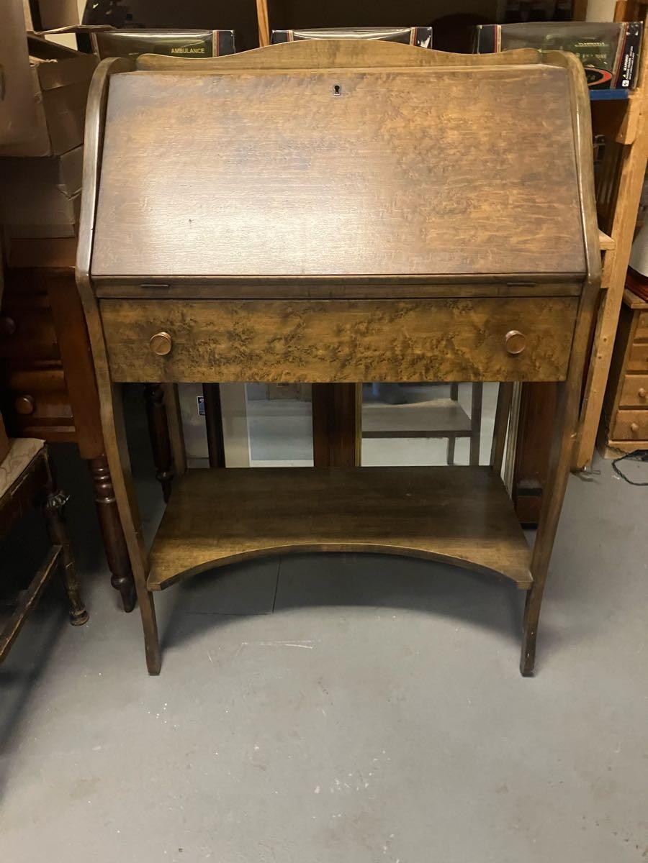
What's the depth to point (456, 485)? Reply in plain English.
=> Seen from the camera, point (456, 485) lies at a depth of 7 ft.
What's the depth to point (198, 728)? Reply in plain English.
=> Seen from the camera, point (198, 728) lies at a depth of 6 ft.
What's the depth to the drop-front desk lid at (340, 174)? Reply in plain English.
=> Seen from the camera, the drop-front desk lid at (340, 174) lies at a depth of 5 ft.
